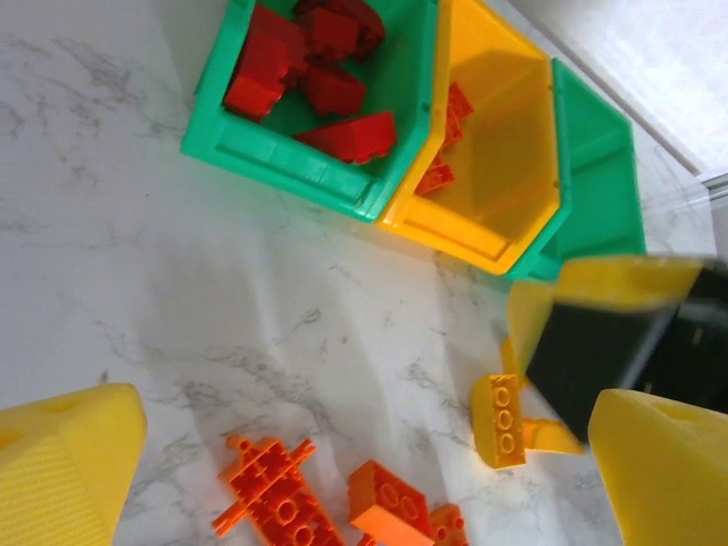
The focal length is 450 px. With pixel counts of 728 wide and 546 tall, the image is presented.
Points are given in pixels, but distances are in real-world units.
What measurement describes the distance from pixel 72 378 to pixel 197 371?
2.20 inches

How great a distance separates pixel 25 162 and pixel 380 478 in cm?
24.7

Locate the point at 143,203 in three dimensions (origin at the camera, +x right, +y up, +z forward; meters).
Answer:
(-0.117, 0.037, 0.238)

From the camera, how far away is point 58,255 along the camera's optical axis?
21.1cm

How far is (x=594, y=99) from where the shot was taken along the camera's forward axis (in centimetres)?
39.2

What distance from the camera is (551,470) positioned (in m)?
0.365

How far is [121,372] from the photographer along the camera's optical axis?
0.702 feet

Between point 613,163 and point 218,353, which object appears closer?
point 218,353

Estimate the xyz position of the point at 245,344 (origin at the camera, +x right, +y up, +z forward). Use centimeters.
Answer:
(-6.6, -4.1, 25.0)

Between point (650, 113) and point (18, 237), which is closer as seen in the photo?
point (18, 237)

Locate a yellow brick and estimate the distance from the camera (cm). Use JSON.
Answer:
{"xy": [499, 422], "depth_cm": 31.4}

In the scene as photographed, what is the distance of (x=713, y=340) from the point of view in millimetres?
138

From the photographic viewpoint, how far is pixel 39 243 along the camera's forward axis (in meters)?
0.208

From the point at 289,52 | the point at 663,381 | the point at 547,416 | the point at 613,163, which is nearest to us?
the point at 663,381

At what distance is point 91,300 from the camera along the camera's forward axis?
0.702ft

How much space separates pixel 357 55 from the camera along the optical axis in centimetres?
33.1

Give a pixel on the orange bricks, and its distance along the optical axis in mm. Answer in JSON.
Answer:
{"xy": [387, 501], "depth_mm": 244}

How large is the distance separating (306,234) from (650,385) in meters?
0.202

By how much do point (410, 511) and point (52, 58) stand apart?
31.3cm
